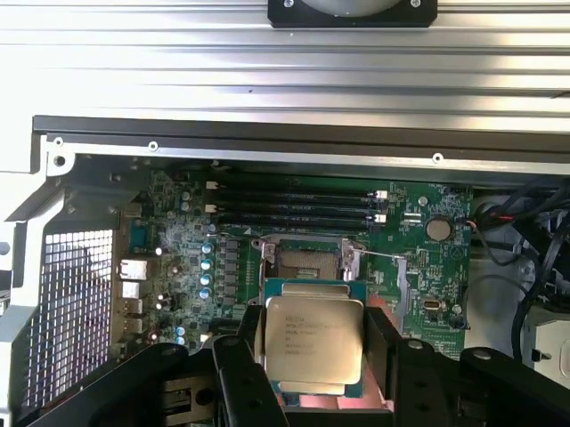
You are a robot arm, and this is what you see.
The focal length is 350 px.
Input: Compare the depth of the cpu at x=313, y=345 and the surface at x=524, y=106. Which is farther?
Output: surface at x=524, y=106
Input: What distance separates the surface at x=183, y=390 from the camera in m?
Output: 0.094
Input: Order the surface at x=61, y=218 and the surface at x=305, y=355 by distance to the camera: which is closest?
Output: surface at x=305, y=355
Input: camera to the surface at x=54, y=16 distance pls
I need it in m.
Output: 0.361
